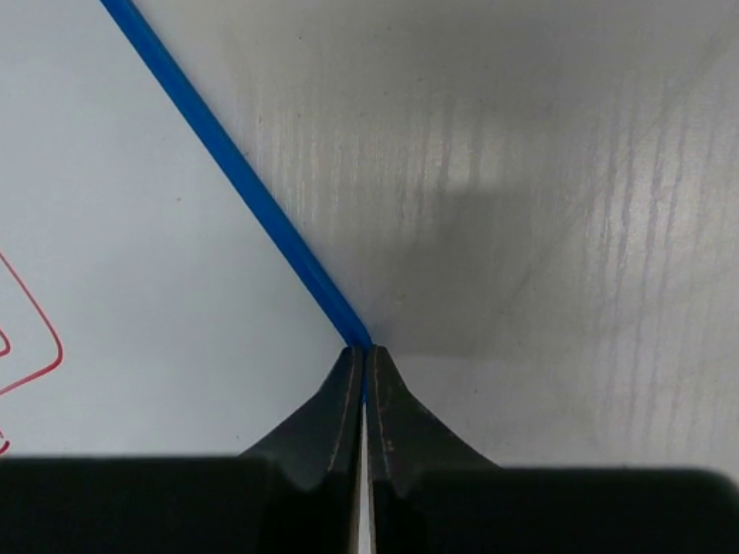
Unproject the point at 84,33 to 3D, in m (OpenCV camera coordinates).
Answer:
(-0.081, -0.069, 0.159)

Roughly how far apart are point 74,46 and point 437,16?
104mm

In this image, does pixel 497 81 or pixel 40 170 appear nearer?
pixel 497 81

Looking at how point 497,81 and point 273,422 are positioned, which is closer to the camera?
point 497,81

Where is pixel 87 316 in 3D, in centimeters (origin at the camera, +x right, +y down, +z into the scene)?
(-9.1, 1.3, 17.8)

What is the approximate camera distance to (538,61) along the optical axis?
0.427ft

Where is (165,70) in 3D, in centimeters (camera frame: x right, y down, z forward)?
(-5.6, -5.7, 15.4)

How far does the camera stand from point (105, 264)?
0.564 feet

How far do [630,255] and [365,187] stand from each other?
6.8 cm

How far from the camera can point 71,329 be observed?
0.18m

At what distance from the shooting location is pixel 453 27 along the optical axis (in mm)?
134

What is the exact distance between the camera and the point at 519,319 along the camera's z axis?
0.14 meters

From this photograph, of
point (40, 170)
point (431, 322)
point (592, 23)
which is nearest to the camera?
point (592, 23)

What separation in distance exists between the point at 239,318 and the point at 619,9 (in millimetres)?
125

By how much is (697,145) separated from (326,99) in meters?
0.09

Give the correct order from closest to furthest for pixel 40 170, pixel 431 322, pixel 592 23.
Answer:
1. pixel 592 23
2. pixel 431 322
3. pixel 40 170

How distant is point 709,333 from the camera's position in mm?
132

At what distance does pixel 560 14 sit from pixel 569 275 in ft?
0.20

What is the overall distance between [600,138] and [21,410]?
20.5cm

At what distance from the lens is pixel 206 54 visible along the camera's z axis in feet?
0.50

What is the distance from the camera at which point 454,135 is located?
13.8cm

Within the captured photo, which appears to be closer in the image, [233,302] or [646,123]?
[646,123]

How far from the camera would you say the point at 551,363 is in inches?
5.63
